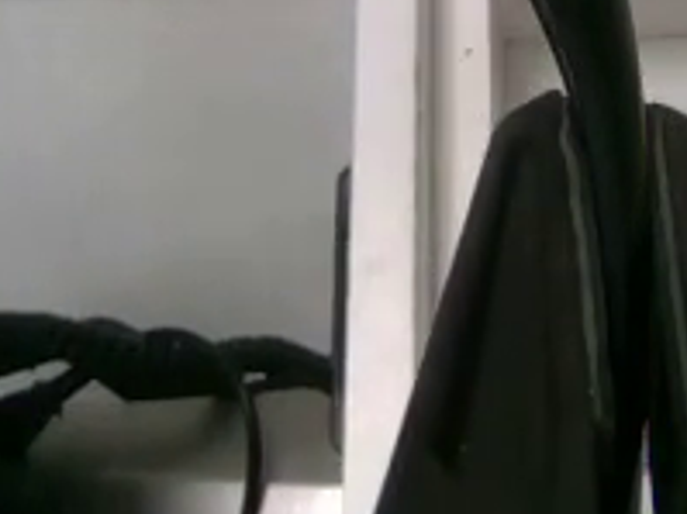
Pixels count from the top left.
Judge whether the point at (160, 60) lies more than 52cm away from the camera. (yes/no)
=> yes
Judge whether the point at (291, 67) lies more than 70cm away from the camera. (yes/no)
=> yes
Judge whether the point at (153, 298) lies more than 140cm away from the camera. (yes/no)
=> no
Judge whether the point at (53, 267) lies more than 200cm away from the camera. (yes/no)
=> no
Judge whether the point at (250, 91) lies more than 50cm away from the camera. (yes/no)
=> yes
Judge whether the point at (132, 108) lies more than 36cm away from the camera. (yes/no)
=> yes
